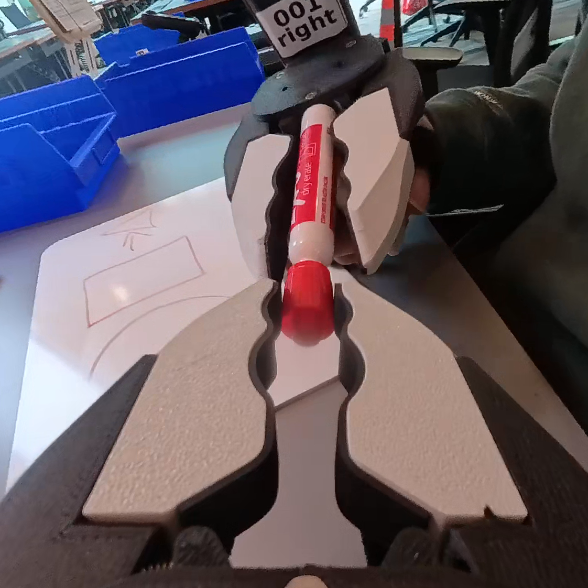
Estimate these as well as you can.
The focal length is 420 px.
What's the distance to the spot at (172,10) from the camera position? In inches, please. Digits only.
102.7
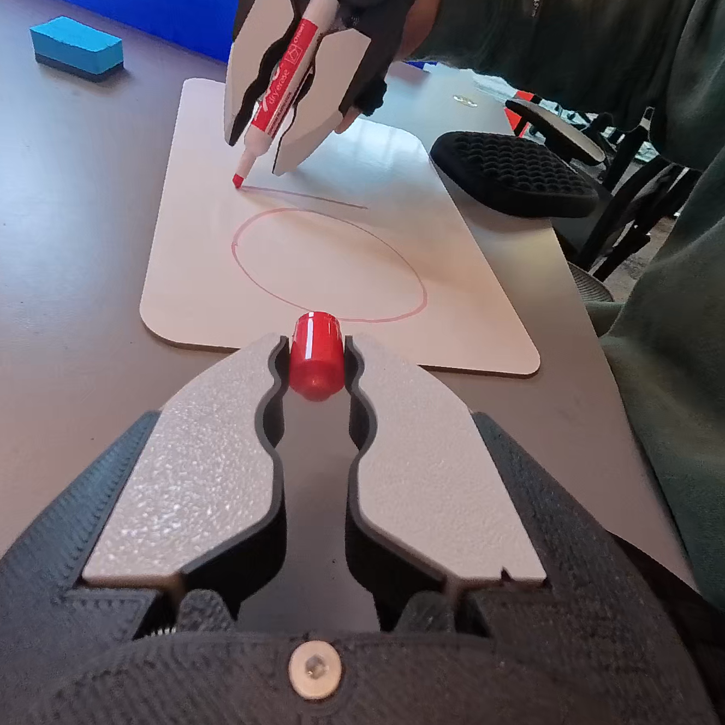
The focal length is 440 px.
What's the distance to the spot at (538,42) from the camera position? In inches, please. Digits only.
13.9
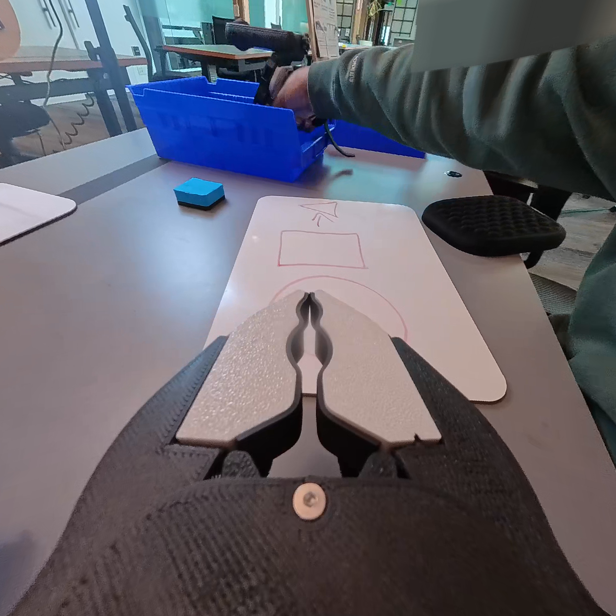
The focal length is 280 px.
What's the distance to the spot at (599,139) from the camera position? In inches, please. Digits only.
9.5
